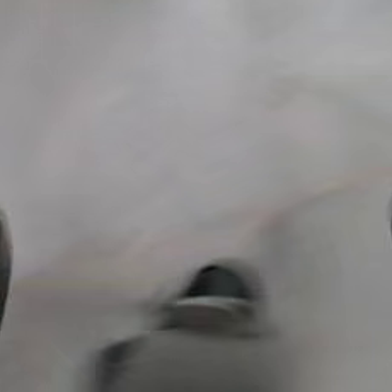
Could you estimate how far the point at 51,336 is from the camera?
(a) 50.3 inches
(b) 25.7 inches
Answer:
b
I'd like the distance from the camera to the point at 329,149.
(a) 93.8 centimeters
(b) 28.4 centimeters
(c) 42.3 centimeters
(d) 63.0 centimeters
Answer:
d
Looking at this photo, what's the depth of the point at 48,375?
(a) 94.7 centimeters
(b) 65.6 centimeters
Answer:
b
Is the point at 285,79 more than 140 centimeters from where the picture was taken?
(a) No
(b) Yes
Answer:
a
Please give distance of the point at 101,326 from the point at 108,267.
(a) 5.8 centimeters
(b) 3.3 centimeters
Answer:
a
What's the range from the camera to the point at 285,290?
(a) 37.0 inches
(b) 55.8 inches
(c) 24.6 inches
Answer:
c
